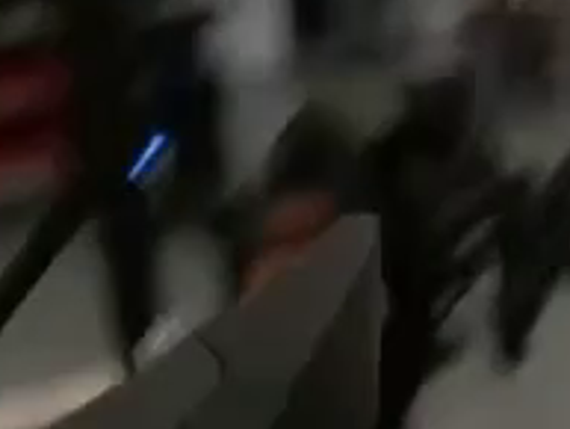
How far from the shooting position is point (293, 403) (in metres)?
0.070

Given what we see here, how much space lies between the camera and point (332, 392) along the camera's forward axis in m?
0.081

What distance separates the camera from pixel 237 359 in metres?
0.074

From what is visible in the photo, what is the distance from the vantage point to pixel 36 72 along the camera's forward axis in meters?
4.043

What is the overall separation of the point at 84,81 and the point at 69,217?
0.100 metres

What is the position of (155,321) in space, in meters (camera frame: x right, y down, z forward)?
(-0.096, 0.079, 0.773)

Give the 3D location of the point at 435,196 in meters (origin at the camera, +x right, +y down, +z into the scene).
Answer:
(0.126, -0.015, 0.795)

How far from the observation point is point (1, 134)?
4.079 meters

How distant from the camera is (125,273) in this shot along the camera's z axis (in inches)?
29.81

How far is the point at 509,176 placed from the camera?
0.770 meters

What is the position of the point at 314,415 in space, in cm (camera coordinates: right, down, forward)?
(0.3, 1.5, 7.6)

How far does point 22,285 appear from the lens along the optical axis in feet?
2.399

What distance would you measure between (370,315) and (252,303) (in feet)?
0.047

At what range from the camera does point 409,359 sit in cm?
88.0

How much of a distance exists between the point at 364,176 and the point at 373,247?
77.1 centimetres

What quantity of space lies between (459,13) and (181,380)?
12.913 ft
